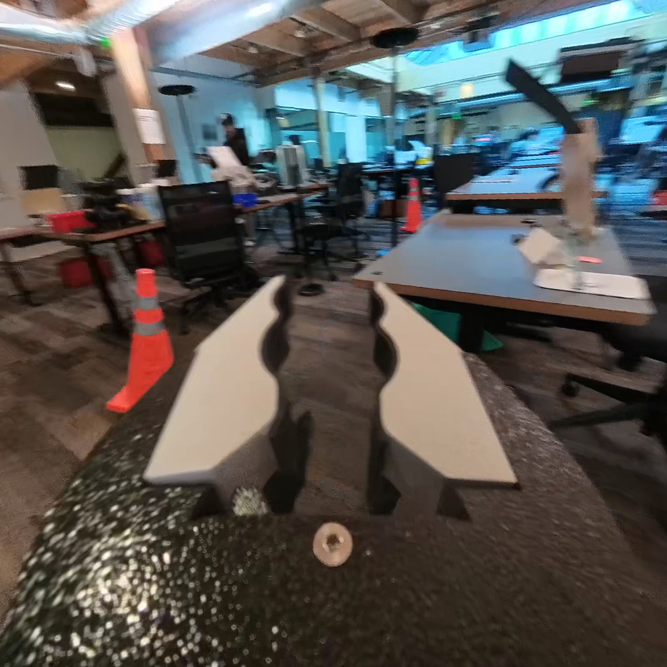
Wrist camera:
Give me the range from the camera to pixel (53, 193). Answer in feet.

10.3 feet

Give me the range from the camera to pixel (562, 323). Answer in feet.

3.1 feet

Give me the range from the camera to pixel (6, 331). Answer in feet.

8.8 feet

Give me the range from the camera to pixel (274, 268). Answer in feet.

11.9 feet

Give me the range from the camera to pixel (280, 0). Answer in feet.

10.2 feet

